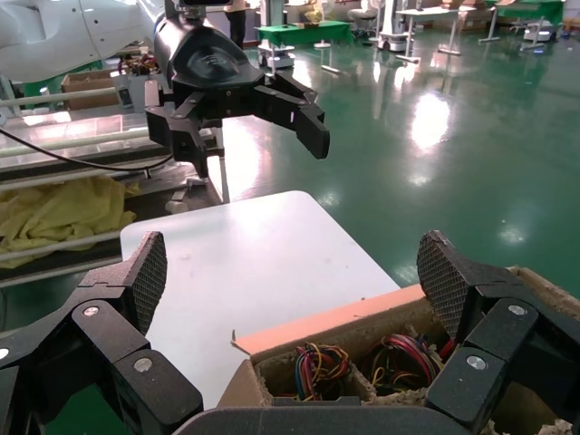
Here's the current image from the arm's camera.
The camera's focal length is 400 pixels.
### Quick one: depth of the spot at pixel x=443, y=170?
about 292.5 cm

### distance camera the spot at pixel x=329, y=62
about 584.0 cm

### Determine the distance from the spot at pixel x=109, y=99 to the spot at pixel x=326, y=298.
about 146.0 cm

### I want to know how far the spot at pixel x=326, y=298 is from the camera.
about 88.3 cm

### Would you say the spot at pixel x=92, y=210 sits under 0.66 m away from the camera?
no

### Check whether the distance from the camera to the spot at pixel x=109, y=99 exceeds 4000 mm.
no

